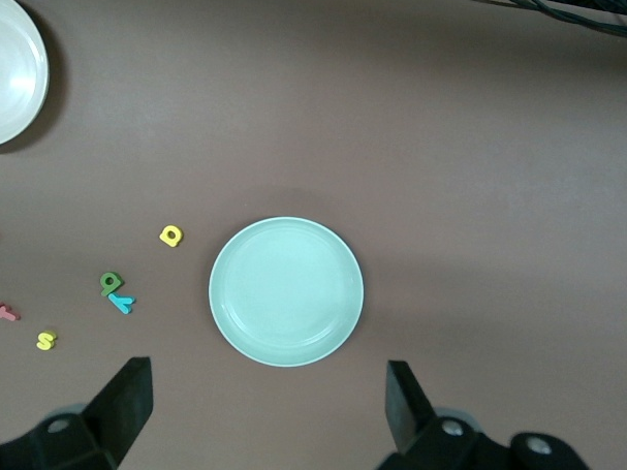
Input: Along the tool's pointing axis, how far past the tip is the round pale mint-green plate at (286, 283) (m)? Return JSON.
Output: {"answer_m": 0.367}
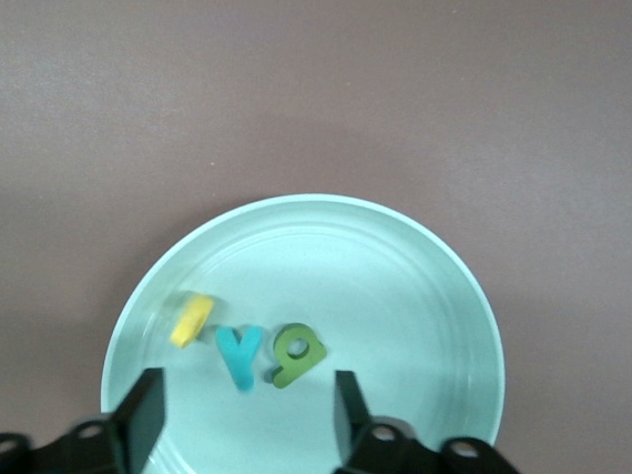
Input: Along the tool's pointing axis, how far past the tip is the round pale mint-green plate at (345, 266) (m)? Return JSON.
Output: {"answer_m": 0.067}
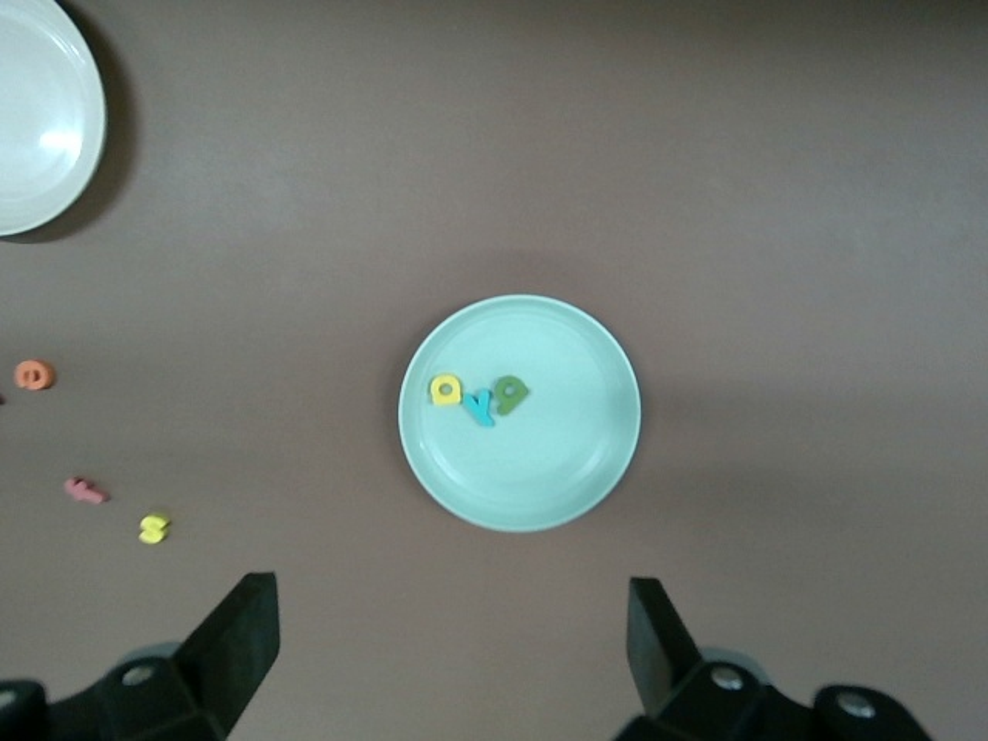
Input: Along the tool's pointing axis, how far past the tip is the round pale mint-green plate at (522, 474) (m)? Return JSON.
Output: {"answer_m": 0.353}
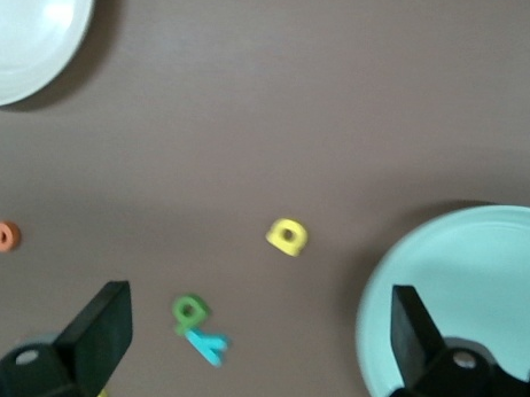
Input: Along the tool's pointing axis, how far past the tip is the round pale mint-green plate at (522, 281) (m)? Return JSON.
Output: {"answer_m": 0.154}
